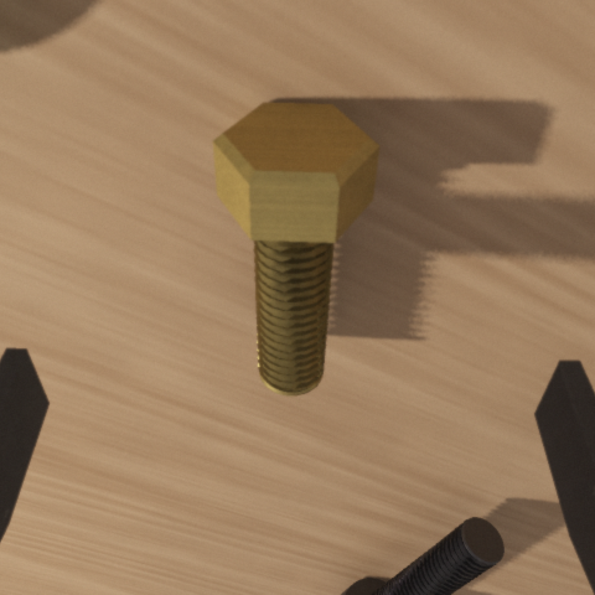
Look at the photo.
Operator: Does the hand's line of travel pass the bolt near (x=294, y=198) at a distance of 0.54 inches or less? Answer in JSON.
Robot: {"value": false}
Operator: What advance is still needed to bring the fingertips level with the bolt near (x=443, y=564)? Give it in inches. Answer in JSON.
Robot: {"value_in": 1.2}
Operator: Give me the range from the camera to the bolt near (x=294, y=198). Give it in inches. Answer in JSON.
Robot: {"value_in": 5.3}
